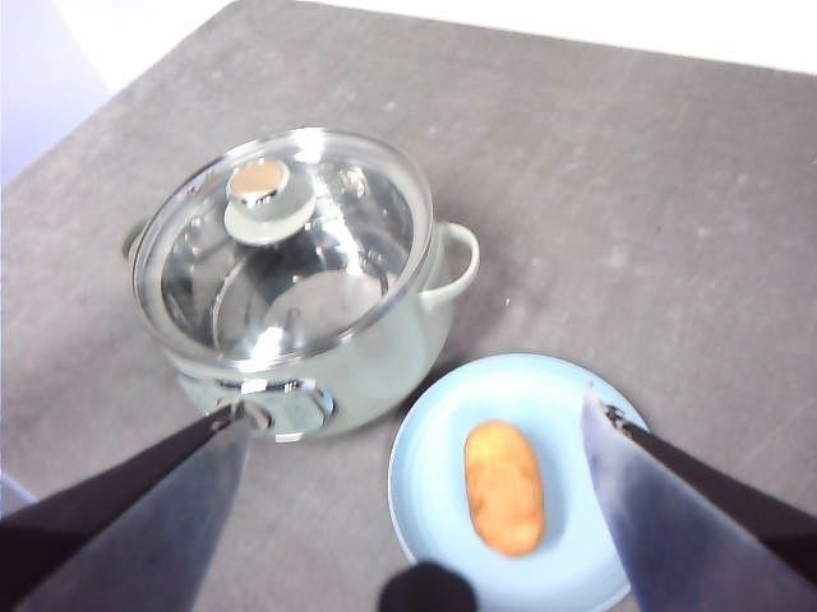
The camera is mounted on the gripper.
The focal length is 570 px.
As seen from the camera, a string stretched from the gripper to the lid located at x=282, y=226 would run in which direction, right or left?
Left.
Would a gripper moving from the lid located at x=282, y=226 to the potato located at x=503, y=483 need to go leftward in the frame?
No.
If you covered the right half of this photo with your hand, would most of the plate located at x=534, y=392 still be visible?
No.
